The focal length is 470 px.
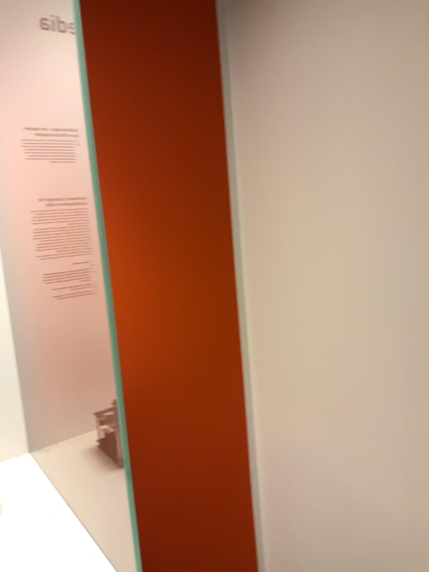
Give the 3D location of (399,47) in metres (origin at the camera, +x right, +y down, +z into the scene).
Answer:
(0.38, -0.47, 0.96)

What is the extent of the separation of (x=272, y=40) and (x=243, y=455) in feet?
4.03

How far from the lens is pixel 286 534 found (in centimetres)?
147

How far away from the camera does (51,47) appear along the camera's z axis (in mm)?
1101

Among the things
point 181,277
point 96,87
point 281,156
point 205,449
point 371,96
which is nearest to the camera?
point 371,96

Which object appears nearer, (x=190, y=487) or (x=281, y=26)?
(x=281, y=26)

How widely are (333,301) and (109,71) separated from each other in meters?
0.80

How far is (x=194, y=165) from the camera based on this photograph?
1.36m

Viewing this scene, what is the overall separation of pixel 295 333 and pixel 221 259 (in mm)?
317

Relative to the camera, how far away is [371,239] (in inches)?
42.3

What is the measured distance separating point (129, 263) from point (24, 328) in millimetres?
309

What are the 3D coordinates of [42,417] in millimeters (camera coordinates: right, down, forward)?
(-415, 335, 1148)

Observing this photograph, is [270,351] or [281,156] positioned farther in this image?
[270,351]

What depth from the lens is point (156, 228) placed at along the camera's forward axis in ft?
4.24

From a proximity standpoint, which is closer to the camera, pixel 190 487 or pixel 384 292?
pixel 384 292

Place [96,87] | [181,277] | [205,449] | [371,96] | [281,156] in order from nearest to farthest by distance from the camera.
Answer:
[371,96] < [96,87] < [281,156] < [181,277] < [205,449]

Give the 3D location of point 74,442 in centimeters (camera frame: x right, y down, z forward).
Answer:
(-35, 41, 119)

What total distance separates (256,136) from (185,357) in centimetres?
66

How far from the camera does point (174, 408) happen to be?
1366 mm

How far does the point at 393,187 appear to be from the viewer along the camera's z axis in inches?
39.9

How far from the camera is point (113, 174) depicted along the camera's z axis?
4.06 feet

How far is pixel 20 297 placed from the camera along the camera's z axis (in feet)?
3.50

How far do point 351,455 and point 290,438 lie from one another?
220 mm
